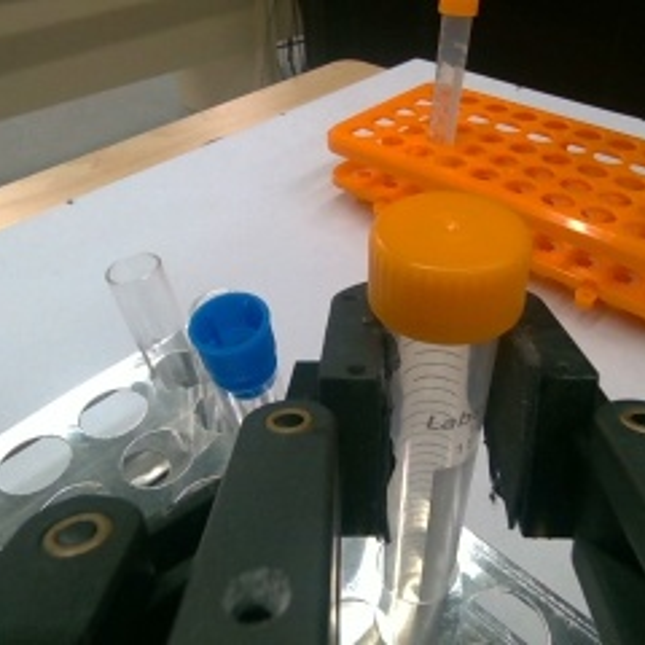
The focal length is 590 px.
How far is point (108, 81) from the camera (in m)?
1.524
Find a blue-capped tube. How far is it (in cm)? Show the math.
Position in the image: (235, 345)
Opposite edges: (208, 368), (273, 330)
Apparent size = √((273 - 208)² + (368 - 330)²) = 75 px
Real size ≈ 1.5 cm
Distance from the camera = focal length · real size / apparent size = 590 · 1.5 / 75 = 11.8 cm
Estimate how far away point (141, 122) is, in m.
2.034
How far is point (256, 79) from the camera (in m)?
1.811
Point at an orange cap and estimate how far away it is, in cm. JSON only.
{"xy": [450, 267], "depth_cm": 7.8}
